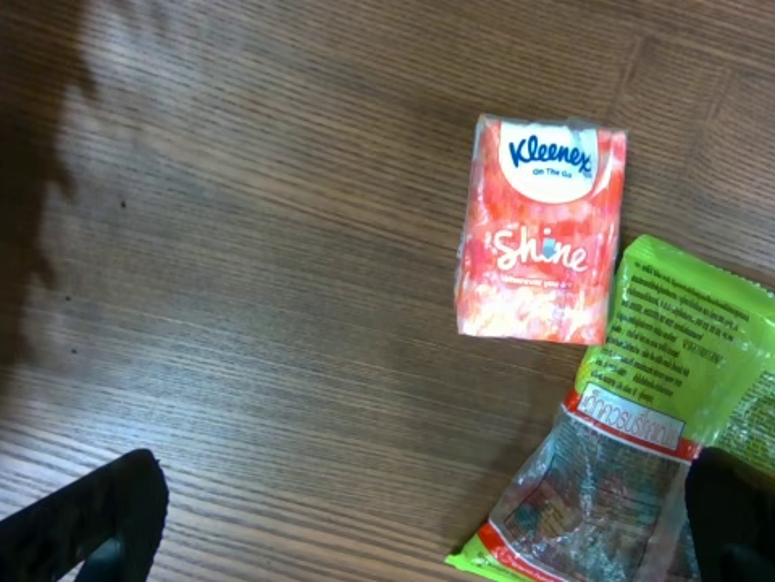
teleop here, will the packet at (548, 167) fit between the pads at 2 centimetres open? -> no
how long is the thing, the packet at (548, 167)
(Unit: centimetres) -> about 7.2 centimetres
